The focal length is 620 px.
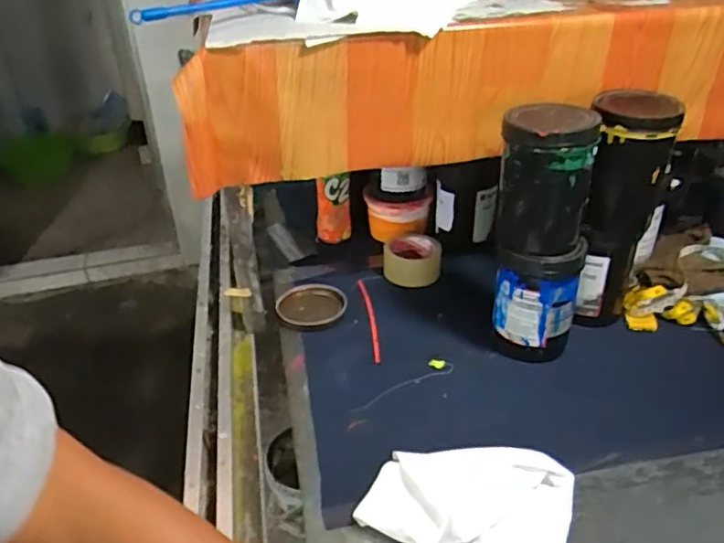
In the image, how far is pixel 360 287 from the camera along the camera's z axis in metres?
0.983

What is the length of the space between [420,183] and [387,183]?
0.056 meters

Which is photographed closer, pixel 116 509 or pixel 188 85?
pixel 116 509

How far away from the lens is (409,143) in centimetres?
78.9

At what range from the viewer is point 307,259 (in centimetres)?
107.3

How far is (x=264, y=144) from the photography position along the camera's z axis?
0.749m

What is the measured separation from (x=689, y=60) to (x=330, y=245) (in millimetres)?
624

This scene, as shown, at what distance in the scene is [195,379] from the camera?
2.580ft

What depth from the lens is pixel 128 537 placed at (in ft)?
1.051

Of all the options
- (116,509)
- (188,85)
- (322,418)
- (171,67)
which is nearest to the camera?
(116,509)

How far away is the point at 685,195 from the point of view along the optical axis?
1.127 metres

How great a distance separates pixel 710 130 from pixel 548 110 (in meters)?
0.441

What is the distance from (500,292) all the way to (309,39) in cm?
39.6

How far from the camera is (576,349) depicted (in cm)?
84.1

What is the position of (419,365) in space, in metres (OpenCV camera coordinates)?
(0.077, 0.126, 0.828)

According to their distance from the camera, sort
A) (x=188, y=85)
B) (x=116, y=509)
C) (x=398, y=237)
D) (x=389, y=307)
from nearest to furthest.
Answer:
(x=116, y=509), (x=188, y=85), (x=389, y=307), (x=398, y=237)

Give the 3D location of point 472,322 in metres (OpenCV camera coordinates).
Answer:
(0.159, 0.073, 0.891)

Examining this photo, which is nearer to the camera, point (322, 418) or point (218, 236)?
point (322, 418)

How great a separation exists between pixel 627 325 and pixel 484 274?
222 millimetres

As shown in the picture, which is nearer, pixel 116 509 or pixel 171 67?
pixel 116 509

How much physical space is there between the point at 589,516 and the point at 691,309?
1.308 feet

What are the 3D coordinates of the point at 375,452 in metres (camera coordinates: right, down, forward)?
(0.015, 0.204, 0.693)

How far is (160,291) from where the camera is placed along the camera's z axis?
2329mm
